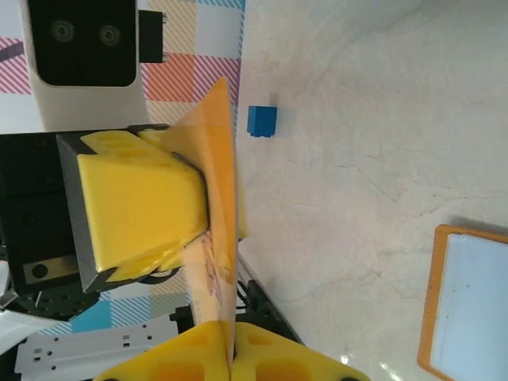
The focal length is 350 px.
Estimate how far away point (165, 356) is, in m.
0.071
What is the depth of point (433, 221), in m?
0.244
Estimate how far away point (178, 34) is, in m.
0.632
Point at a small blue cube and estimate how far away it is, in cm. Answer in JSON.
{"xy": [261, 120], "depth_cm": 48.7}
